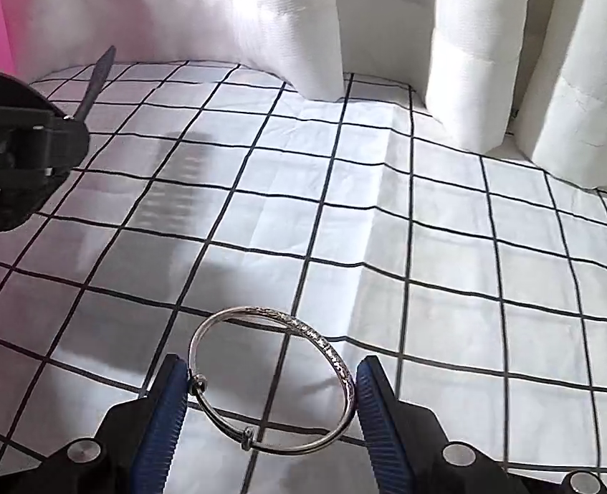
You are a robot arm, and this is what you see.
Q: The spot at <312, 234> from the spot at <174, 26>, distance? Give it in inches. A rough figure will do.
A: Roughly 10 inches in a straight line.
Q: What's the depth of the spot at <174, 26> in this frame? Give it in inches. A rough figure will do.
A: It's 13 inches away.
Q: which one is more distant the spot at <560, 13> or the spot at <120, 325>
A: The spot at <560, 13> is further away.
Q: So how far is the spot at <560, 13> from the spot at <120, 325>? Give it in inches. A rough figure will do.
A: Around 11 inches, point to point.
Q: How far off is the spot at <461, 363> from the spot at <51, 257>? Give it in inches. A rough figure will do.
A: My estimate is 8 inches.
Q: Who's closer to the camera, the spot at <312, 234> or the spot at <461, 363>?
A: The spot at <461, 363> is nearer the lens.
Q: The spot at <51, 257> — depth? Give it in inches. A rough figure will do.
A: Around 8 inches.
